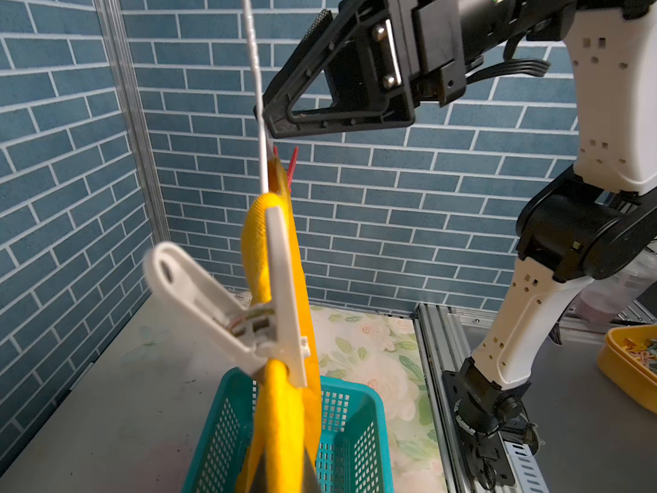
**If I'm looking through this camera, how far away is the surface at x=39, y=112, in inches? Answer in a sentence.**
The range from the camera to the surface at x=39, y=112 is 17.4in.

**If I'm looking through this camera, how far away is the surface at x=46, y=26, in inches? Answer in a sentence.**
The range from the camera to the surface at x=46, y=26 is 17.7in.

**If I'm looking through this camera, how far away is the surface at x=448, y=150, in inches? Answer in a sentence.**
The range from the camera to the surface at x=448, y=150 is 26.0in.

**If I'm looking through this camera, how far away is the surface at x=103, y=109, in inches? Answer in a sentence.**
The range from the camera to the surface at x=103, y=109 is 22.8in.

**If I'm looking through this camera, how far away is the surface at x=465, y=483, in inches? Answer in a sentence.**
The range from the camera to the surface at x=465, y=483 is 19.4in.

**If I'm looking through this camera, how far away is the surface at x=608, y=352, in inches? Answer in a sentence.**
The range from the camera to the surface at x=608, y=352 is 28.2in.

